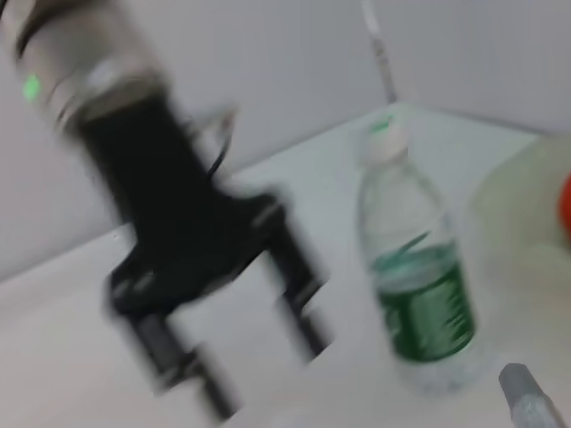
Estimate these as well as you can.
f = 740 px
i wonder if the bottle at pixel (406, 228) is wider than 0.9 inches
[1] No
[2] Yes
Answer:
[2] Yes
